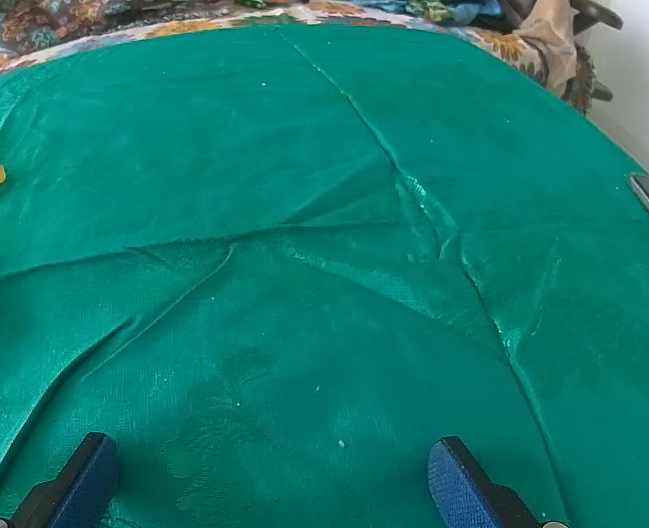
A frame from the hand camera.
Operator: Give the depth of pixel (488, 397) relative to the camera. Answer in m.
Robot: Close to 0.129 m.
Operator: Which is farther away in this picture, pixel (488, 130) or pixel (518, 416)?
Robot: Pixel (488, 130) is the more distant one.
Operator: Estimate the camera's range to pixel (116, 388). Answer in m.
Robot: The camera is 0.118 m from pixel (116, 388).
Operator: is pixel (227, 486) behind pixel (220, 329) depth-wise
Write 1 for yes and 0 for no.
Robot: 0
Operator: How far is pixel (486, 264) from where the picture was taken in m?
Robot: That's 0.173 m.
